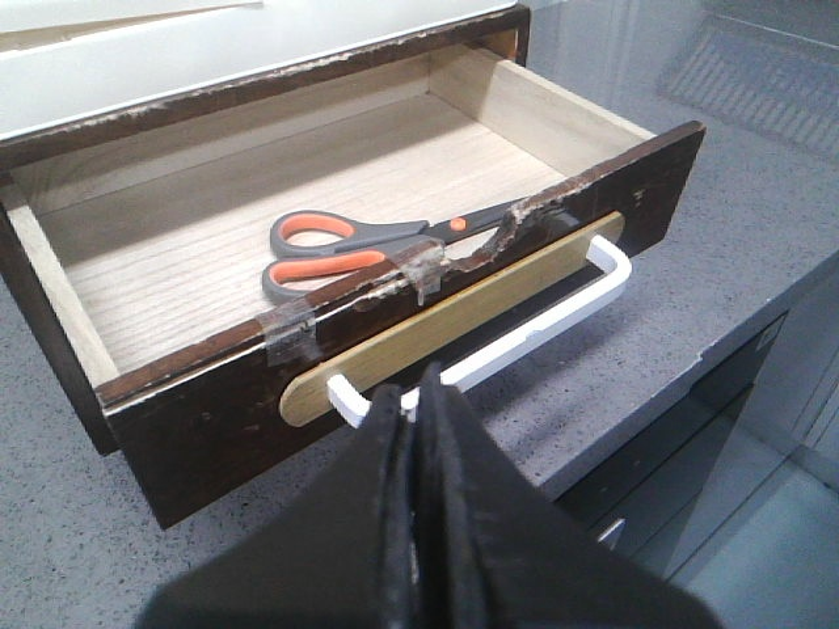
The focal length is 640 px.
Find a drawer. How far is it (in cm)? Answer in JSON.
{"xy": [135, 254], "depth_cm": 35.7}
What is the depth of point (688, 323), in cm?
48.8
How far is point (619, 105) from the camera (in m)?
0.78
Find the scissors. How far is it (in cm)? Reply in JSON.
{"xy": [362, 245], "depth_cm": 35.4}
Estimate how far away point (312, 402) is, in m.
0.25
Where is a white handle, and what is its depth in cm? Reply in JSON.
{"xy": [519, 341], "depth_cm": 27.3}
